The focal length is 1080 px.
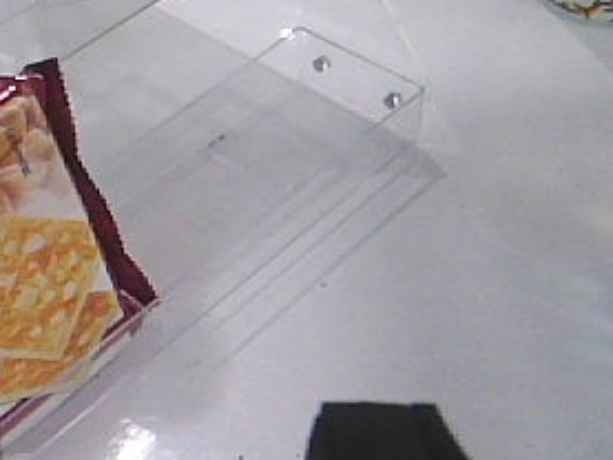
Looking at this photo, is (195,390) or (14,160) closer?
(14,160)

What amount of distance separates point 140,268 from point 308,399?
0.100 metres

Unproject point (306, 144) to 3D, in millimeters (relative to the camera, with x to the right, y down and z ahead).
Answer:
(0, -42, 538)

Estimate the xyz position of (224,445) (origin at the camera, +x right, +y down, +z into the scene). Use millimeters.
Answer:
(-31, 83, 418)

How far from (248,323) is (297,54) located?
187 mm

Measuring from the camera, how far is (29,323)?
392 millimetres

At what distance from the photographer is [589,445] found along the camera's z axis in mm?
422

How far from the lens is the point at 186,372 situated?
0.441 metres

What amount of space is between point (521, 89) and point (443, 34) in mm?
58

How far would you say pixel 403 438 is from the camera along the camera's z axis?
108 millimetres

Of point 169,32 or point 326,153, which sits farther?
point 169,32

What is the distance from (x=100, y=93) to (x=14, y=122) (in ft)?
0.658

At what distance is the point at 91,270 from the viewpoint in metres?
0.409

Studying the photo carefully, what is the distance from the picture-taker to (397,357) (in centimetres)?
44.9

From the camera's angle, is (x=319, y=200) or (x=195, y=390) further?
(x=319, y=200)

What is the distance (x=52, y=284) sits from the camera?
396 mm

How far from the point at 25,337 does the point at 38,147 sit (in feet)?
0.236

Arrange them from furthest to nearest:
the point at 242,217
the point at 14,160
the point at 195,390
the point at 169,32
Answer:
the point at 169,32 > the point at 242,217 > the point at 195,390 > the point at 14,160

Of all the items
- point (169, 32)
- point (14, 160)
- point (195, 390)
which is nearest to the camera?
point (14, 160)

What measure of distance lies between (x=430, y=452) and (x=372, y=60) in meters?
0.489

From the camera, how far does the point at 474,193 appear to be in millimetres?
514

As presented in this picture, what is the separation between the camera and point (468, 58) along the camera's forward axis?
0.584 metres

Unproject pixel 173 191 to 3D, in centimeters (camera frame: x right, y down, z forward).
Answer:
(-6.3, -1.8, 51.4)
